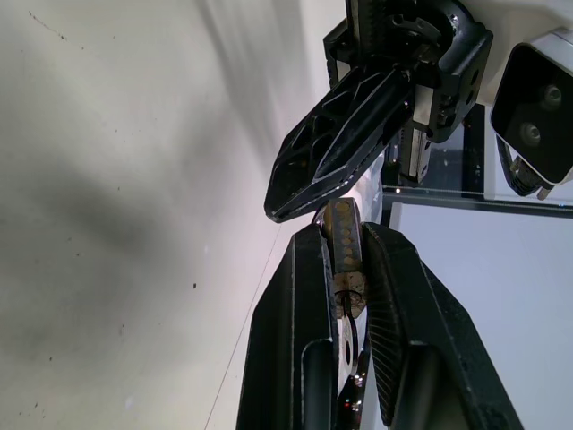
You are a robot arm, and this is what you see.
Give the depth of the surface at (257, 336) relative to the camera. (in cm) 6.3
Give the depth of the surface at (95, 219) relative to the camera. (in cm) 12.9
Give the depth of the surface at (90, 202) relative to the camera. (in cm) 12.7
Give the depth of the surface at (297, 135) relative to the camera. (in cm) 11.7
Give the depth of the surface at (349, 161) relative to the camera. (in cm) 10.8
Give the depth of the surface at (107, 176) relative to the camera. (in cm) 13.3
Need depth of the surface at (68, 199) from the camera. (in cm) 11.8
